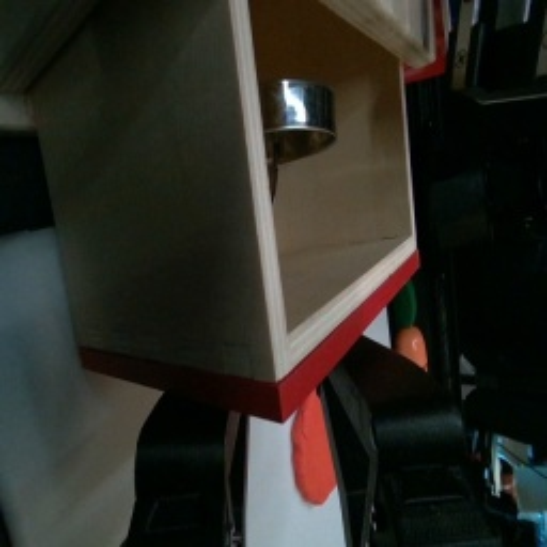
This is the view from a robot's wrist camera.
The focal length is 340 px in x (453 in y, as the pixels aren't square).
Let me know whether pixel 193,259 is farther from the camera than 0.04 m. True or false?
True.
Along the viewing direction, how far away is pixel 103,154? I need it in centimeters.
9.1
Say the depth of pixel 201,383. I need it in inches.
3.2
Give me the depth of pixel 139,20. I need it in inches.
2.9
